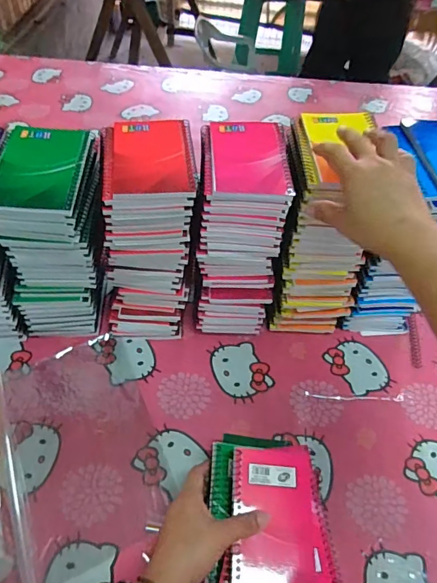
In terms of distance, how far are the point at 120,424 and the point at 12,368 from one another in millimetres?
166

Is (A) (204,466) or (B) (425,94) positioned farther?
(B) (425,94)

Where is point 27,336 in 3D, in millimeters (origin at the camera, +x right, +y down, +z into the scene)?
(-261, 61, 575)

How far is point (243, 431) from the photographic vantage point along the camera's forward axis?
0.520m

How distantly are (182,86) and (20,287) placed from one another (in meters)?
0.761

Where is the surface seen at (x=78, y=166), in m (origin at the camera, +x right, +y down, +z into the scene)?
(-0.144, -0.129, 0.433)

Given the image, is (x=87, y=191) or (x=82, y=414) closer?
(x=87, y=191)

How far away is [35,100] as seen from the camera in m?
0.979

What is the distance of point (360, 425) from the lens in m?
0.532

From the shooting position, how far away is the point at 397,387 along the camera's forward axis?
56.9 centimetres

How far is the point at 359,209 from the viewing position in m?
0.352

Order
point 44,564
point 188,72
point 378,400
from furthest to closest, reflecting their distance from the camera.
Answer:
point 188,72
point 378,400
point 44,564

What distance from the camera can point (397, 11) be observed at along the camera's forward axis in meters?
1.660

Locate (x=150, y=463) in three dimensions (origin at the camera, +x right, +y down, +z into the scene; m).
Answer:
(-0.079, 0.200, 0.491)

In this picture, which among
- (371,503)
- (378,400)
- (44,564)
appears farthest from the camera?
(378,400)

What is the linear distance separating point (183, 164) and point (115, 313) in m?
0.230

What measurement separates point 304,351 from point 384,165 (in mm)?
305

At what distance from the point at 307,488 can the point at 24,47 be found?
2572 millimetres

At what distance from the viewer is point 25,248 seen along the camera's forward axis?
1.502 ft

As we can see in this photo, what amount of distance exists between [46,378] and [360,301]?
0.428 metres

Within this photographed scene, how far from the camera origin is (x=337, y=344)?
1.991 ft

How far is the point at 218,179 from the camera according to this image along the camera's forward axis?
429 mm
